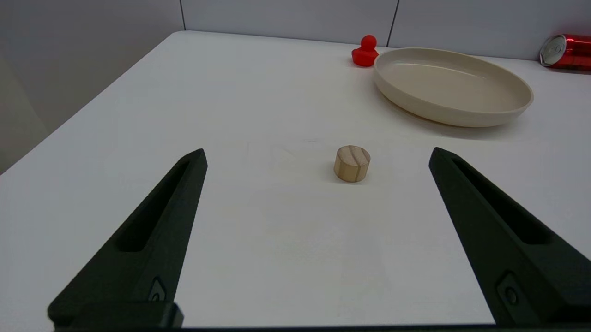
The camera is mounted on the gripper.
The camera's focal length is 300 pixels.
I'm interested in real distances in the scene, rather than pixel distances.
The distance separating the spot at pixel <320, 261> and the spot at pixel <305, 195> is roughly 6.9 cm.
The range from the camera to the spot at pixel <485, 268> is 8.3 cm.
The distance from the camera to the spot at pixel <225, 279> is 19.8 cm.
